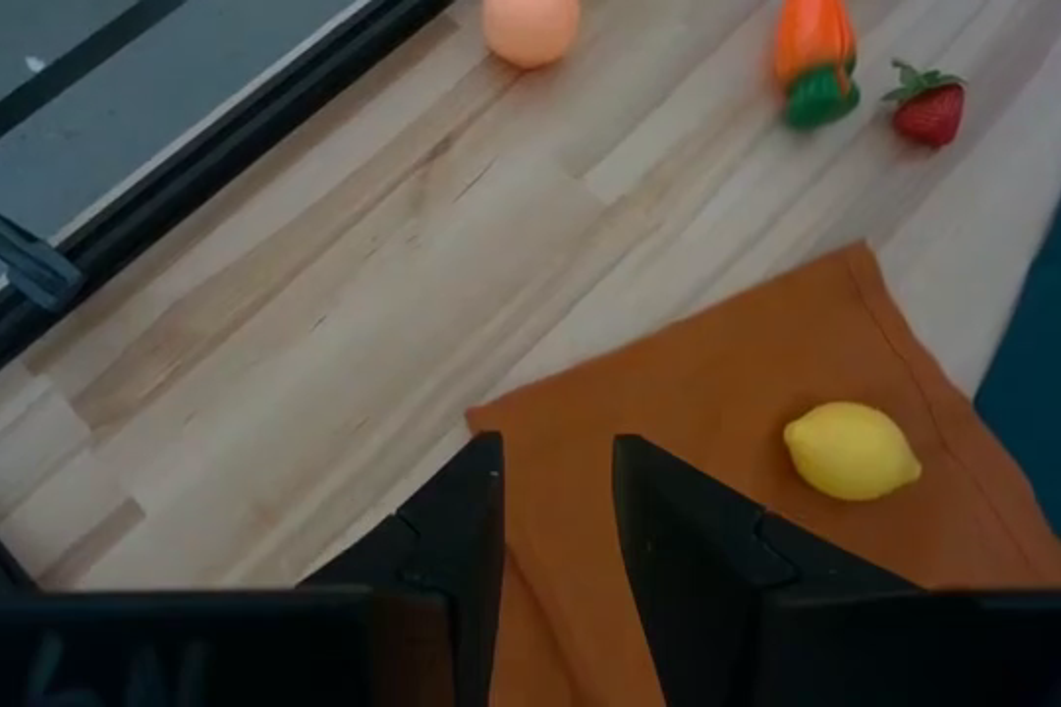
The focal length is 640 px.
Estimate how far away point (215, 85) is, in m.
1.320
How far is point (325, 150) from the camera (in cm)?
34.8
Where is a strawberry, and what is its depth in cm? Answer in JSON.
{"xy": [928, 97], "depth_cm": 33.8}
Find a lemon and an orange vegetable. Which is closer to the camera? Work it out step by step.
Lemon: pixel (855, 460), depth ≈ 27.5 cm
Orange vegetable: pixel (816, 42), depth ≈ 33.4 cm
Depths: 27.5 < 33.4
Closer to the camera: lemon
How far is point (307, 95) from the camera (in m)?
0.342
